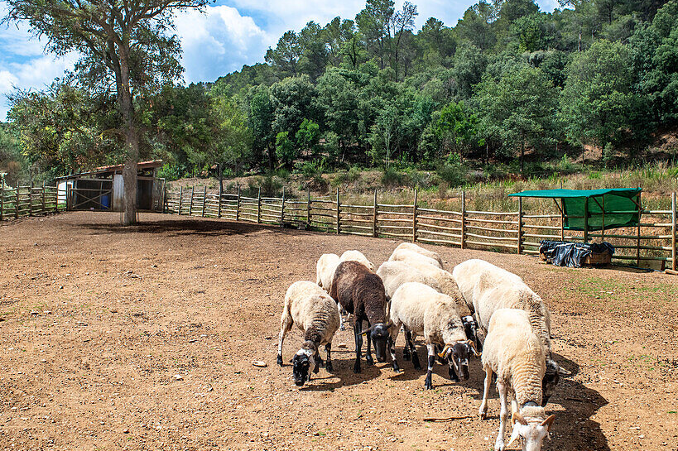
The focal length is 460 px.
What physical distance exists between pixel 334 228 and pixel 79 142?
12607mm

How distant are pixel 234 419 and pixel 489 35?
82.1 meters

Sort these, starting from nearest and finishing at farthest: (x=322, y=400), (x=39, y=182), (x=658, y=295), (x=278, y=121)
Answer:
(x=322, y=400), (x=658, y=295), (x=39, y=182), (x=278, y=121)

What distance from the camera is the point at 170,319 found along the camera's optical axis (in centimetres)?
805

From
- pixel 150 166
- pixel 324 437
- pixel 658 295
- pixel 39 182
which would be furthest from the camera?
pixel 39 182

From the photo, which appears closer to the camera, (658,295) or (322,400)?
(322,400)

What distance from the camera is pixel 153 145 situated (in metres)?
23.9

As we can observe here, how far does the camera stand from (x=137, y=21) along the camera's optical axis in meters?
22.0

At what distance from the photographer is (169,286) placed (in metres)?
10.3

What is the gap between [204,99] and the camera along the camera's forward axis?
23.4 m

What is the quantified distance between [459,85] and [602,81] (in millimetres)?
17821

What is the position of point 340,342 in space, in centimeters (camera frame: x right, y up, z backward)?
(3, -183, -716)

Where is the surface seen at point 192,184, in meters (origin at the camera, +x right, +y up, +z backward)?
(-15.99, 4.55, -50.52)

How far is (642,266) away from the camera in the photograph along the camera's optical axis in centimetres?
1295

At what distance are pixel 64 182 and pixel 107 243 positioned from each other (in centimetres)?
2457

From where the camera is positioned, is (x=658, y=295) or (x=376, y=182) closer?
(x=658, y=295)

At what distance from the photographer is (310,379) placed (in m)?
5.79

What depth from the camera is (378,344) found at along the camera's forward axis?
6096 millimetres

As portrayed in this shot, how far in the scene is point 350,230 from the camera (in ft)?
70.1

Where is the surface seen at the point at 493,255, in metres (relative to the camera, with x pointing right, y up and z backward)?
(5.03, -0.97, -14.59)

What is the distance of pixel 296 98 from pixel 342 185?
15867 millimetres

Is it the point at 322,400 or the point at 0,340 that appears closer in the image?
the point at 322,400

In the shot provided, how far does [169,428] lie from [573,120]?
48.0 meters
